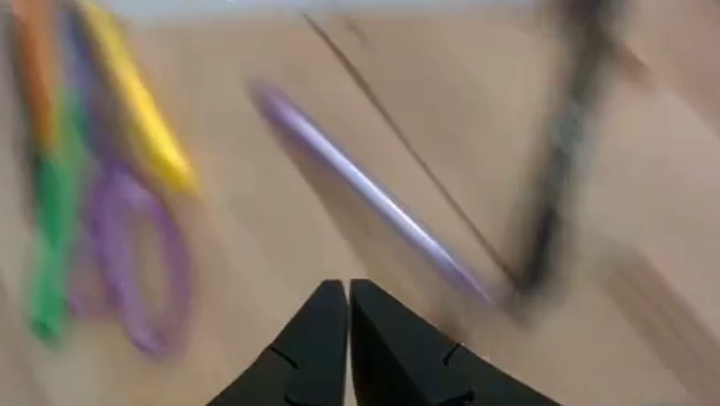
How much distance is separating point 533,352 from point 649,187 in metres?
0.073

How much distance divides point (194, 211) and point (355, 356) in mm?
182

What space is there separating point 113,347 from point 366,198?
0.151m

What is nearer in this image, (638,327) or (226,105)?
(638,327)

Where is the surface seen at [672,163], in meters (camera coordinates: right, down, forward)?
(0.112, -0.014, 0.200)

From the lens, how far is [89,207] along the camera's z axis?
0.901 feet

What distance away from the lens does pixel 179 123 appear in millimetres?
266

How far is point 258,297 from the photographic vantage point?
0.237 meters

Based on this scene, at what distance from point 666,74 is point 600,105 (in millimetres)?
24

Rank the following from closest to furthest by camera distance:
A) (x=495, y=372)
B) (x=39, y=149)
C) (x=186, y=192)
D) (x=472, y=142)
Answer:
(x=495, y=372)
(x=472, y=142)
(x=186, y=192)
(x=39, y=149)

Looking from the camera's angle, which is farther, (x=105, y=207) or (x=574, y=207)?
(x=105, y=207)

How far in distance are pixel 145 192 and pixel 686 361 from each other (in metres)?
0.244

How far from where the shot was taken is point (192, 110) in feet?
0.868

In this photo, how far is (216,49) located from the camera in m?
0.267

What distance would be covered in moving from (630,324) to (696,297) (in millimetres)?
23

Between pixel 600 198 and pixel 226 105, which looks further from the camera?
pixel 226 105

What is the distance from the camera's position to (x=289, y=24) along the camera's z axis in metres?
0.256

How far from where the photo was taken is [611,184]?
0.670 ft

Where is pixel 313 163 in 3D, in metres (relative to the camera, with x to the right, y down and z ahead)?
(-0.022, -0.018, 0.240)

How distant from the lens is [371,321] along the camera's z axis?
0.085 meters

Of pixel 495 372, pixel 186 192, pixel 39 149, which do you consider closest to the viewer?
pixel 495 372

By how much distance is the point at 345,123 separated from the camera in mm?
239

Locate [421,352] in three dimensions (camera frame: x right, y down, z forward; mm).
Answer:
(8, 21, 74)
